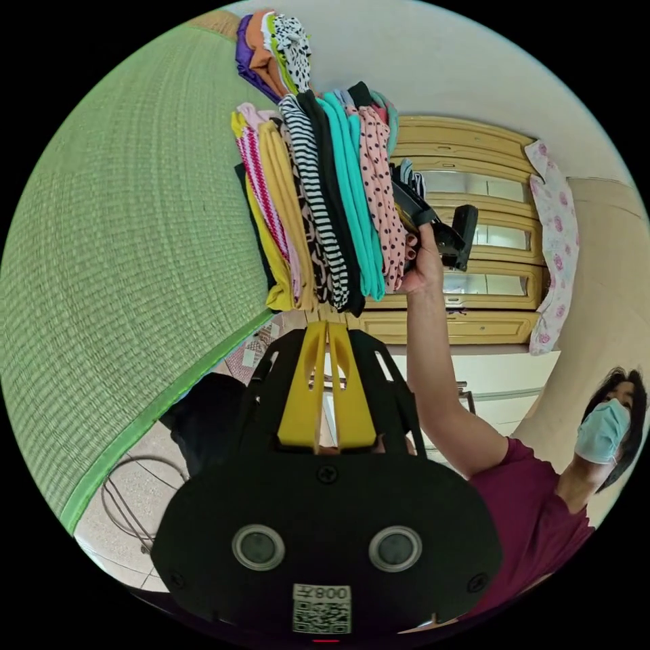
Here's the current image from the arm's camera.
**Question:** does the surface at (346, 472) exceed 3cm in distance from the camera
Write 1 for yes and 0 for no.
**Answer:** 1

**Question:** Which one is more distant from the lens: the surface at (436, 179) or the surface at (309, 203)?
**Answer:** surface at (436, 179)

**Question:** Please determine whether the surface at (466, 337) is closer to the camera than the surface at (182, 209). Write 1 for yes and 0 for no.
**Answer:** 0

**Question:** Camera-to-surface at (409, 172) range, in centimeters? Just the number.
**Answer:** 79.1

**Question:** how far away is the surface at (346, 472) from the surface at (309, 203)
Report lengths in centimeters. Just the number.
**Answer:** 34.4

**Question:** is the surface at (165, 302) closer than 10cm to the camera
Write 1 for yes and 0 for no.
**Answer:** 0

